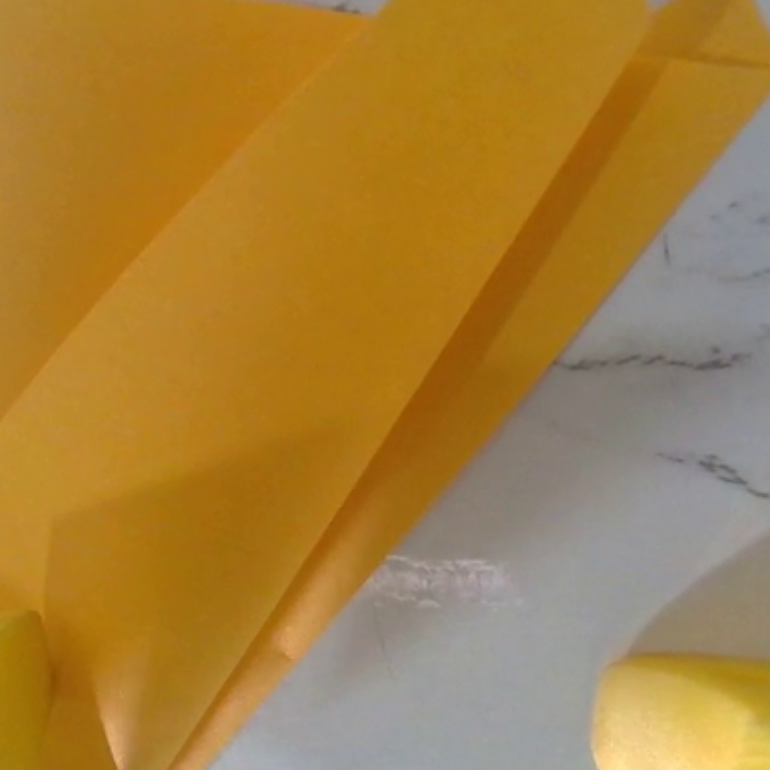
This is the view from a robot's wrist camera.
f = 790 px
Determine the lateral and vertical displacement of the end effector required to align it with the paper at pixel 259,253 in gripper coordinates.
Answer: Left by 0.9 cm, up by 4.8 cm
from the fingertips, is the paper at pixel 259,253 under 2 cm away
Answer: No
